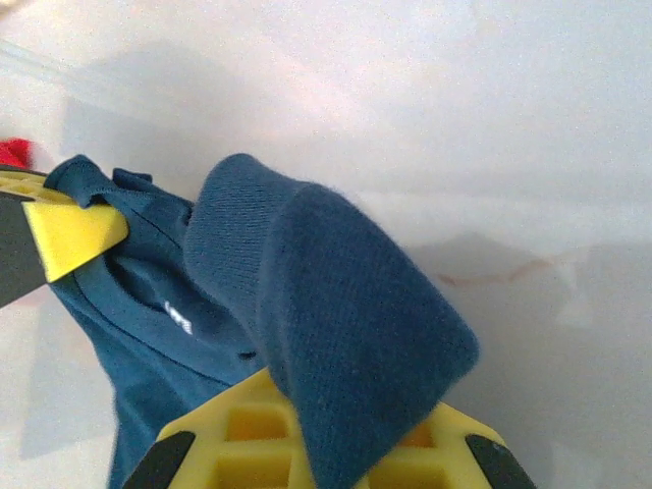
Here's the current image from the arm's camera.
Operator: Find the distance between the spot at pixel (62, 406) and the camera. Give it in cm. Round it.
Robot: 33 cm
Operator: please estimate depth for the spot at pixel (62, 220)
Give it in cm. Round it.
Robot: 17 cm
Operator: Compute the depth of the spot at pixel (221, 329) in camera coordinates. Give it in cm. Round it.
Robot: 17 cm
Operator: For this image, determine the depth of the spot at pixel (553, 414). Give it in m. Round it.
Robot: 0.13 m
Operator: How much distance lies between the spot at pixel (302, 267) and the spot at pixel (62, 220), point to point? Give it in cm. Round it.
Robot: 15 cm
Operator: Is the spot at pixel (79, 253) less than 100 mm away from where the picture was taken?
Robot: No
